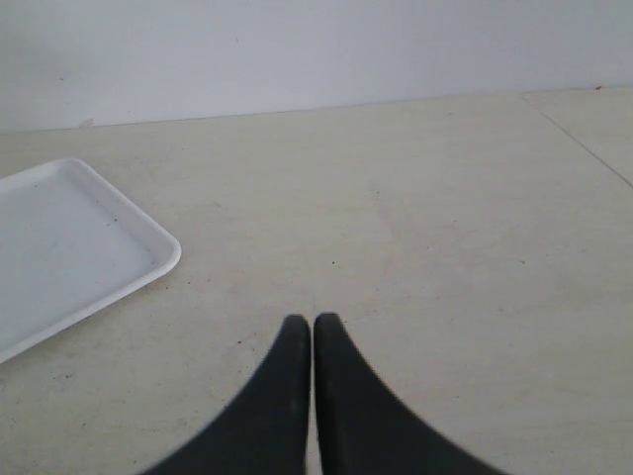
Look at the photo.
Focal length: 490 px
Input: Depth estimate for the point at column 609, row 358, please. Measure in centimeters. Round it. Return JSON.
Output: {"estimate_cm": 33}
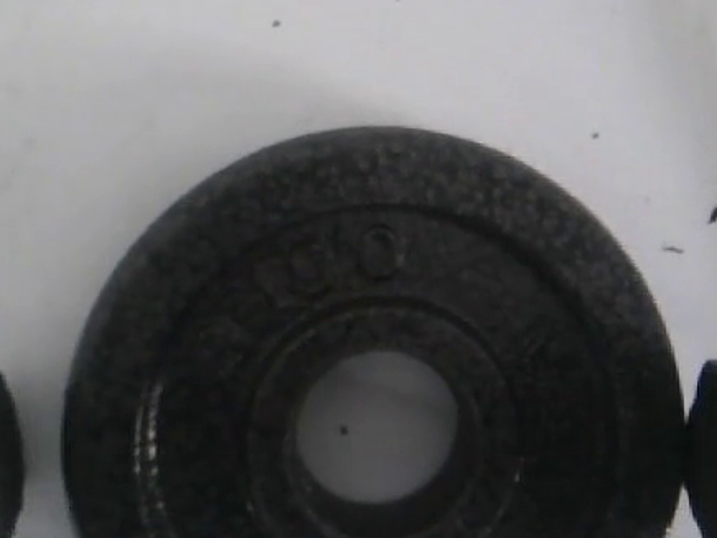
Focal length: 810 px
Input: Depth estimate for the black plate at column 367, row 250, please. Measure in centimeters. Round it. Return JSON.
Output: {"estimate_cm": 11}
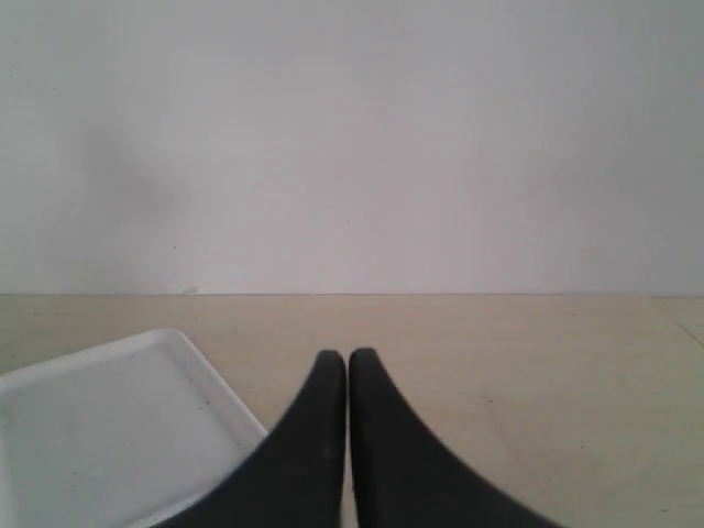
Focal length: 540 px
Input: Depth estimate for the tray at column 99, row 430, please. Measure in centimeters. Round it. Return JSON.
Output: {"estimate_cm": 47}
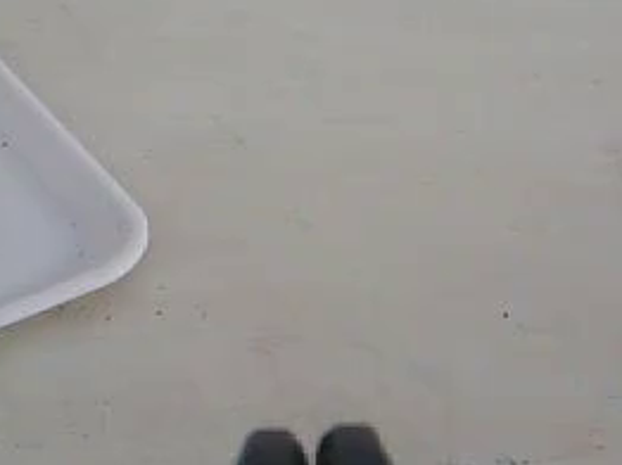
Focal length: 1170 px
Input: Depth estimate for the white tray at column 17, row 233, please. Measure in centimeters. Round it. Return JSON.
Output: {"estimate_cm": 45}
